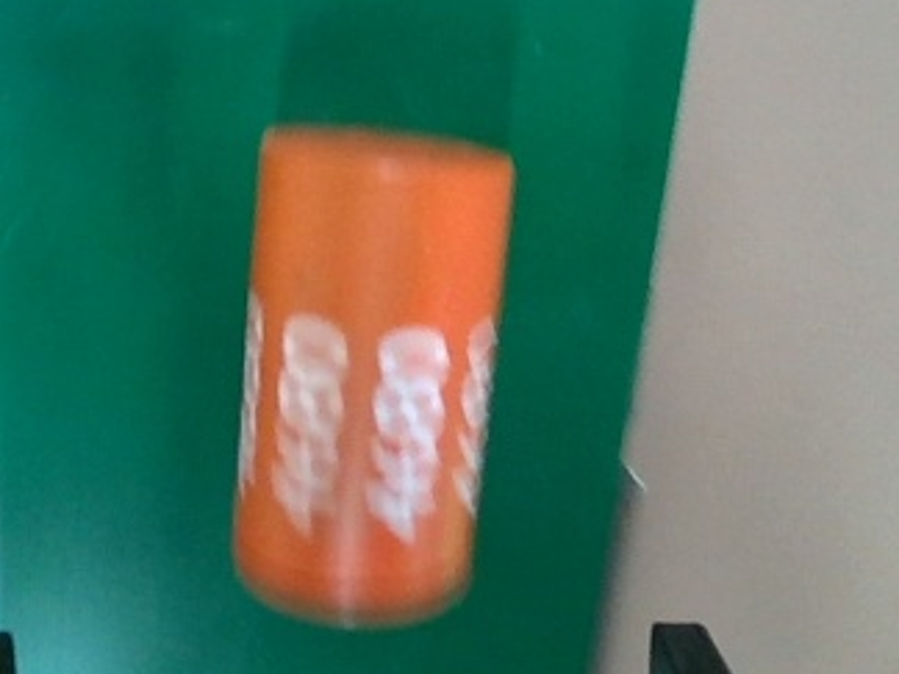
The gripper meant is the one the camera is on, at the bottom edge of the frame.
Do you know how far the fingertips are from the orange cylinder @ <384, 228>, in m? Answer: about 0.066 meters
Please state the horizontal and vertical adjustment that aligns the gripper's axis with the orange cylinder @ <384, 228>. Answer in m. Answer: right by 0.006 meters, up by 0.064 meters
